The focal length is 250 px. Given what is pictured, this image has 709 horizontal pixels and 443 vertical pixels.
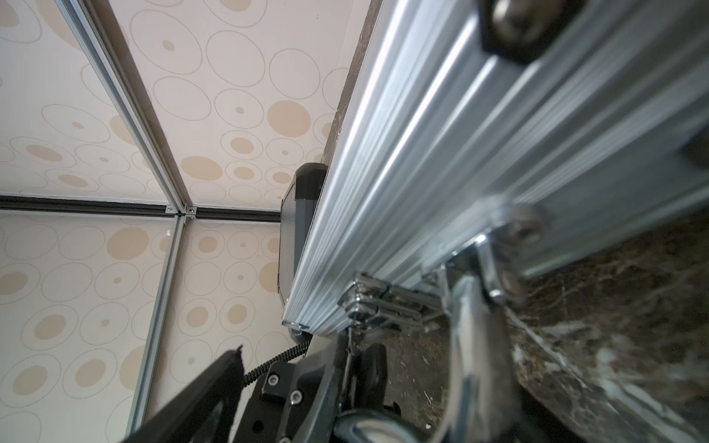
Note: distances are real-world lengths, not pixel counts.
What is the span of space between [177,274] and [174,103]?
0.50m

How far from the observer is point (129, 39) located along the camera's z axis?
0.43 meters

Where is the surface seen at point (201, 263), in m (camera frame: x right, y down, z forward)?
(-0.508, 0.135, 0.832)

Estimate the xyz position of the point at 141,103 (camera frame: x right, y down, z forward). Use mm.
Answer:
(-452, -234, 530)

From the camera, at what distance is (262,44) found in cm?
46.6

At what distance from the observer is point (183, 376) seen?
69.4 centimetres

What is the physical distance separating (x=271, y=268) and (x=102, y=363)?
47.9cm

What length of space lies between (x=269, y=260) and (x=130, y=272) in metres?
0.40

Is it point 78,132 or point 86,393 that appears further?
point 86,393

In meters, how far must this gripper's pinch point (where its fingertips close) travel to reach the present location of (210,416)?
0.05

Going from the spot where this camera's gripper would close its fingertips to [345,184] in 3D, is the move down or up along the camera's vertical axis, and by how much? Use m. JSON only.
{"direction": "up", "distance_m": 0.061}

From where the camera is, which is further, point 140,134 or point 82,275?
point 82,275

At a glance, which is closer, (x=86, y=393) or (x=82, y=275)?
(x=86, y=393)

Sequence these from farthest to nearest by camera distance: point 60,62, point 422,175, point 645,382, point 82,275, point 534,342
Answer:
1. point 82,275
2. point 60,62
3. point 534,342
4. point 645,382
5. point 422,175

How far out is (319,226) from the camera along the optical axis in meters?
0.09

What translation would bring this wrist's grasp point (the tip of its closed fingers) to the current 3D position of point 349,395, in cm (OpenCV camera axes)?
(-0.2, 2.1, 1.3)

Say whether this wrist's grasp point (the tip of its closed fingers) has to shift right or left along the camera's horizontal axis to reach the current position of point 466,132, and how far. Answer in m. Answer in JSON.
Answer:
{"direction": "right", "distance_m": 0.023}

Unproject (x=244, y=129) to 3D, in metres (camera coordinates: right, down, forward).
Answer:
(-0.273, -0.213, 0.627)

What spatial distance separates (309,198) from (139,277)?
0.77 metres

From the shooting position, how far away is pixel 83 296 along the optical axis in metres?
0.70

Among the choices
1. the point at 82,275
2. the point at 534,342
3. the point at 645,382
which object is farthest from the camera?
the point at 82,275

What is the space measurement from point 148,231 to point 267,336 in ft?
1.69

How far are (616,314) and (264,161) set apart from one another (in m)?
0.76

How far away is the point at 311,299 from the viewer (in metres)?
0.13

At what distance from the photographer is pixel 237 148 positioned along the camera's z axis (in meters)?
0.68

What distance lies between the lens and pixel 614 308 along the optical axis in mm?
102

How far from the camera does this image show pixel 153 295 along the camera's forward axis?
0.75 meters
